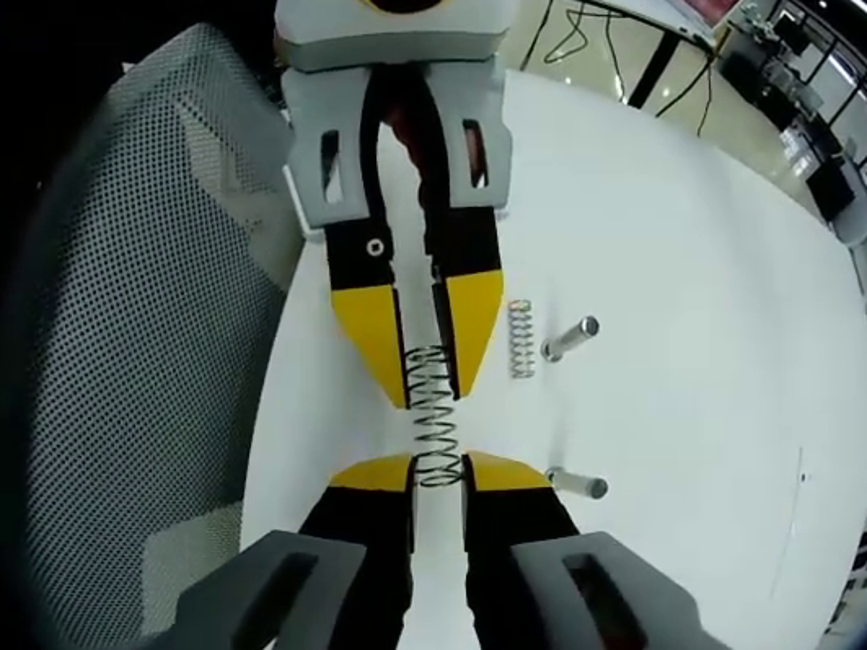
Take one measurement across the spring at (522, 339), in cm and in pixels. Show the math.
Real span ~ 5.3 cm
Opposite edges: (522, 300), (522, 377)
Span in the image = 377 - 300 = 77 px
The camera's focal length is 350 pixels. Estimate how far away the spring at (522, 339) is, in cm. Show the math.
Distance from the camera = focal length * real span / span in the image = 350 * 5.3 / 77 = 24.1 cm
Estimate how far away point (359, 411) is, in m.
0.21
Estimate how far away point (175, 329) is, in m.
0.17
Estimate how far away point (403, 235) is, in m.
0.26
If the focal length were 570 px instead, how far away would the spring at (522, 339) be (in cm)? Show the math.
Distance from the camera = focal length * real span / span in the image = 570 * 5.3 / 77 = 39.2 cm
